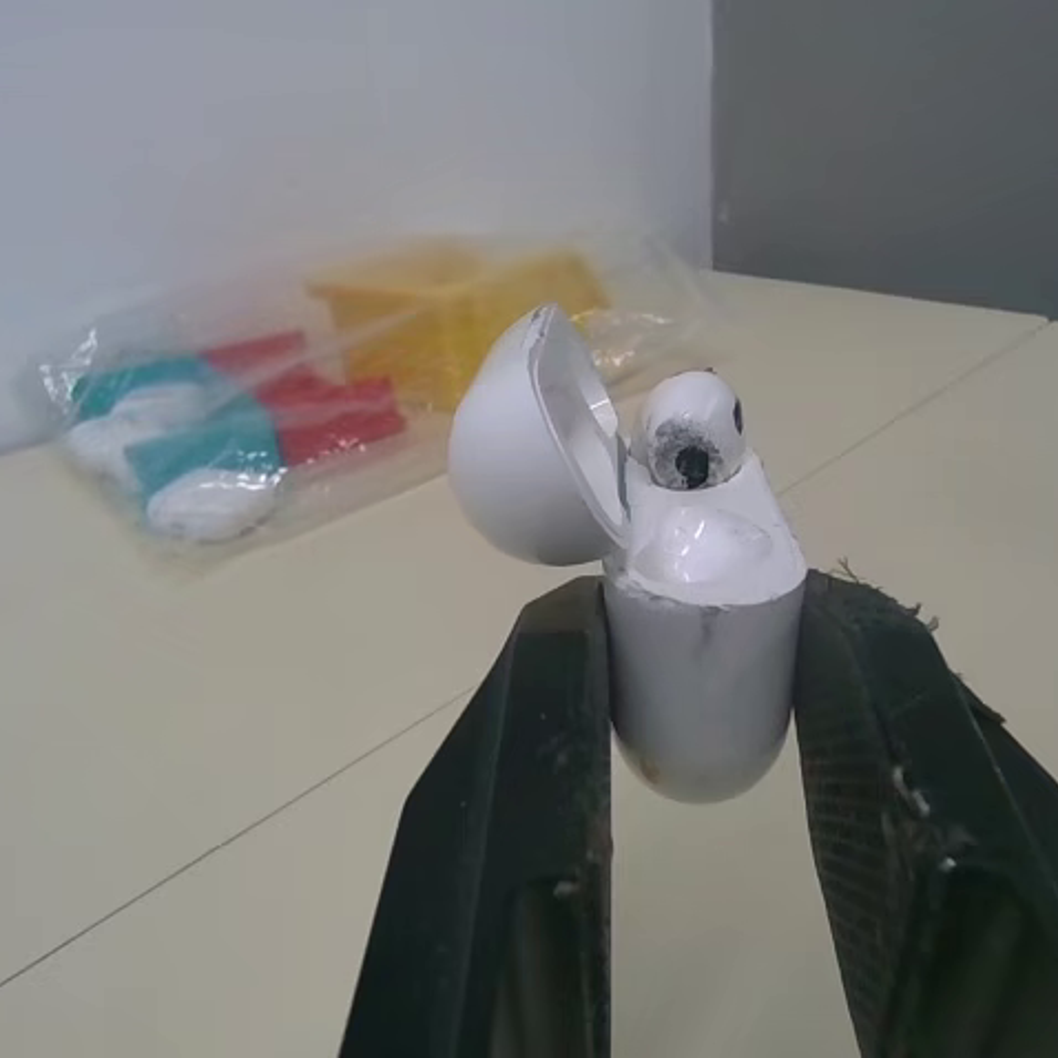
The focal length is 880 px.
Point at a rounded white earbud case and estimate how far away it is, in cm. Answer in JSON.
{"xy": [680, 516], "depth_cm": 8.1}
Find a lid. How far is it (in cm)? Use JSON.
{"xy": [536, 450], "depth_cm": 7.8}
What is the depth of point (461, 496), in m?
0.08
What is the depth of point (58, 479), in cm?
46.5
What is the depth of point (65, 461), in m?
0.48
